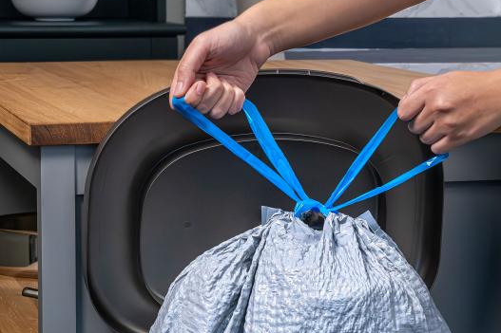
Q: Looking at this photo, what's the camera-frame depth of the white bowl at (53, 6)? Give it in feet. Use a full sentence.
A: Relative to the camera, the white bowl at (53, 6) sits at a depth of 9.1 ft.
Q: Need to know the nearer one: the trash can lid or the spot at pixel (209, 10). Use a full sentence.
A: In the depth comparison of the trash can lid and the spot at pixel (209, 10), the closer one is the trash can lid.
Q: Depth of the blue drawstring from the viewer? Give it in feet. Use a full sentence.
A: The blue drawstring appears at a camera distance of 5.1 ft.
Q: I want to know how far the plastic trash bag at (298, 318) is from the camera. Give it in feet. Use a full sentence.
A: The depth at the plastic trash bag at (298, 318) is 4.9 ft.
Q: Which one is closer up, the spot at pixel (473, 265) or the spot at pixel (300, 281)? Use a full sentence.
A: Weighing the spot at pixel (473, 265) against the spot at pixel (300, 281) for camera distance, the nearer is the spot at pixel (300, 281).
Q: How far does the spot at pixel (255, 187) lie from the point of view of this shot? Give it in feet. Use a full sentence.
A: The image puts the spot at pixel (255, 187) at a depth of 5.7 ft.
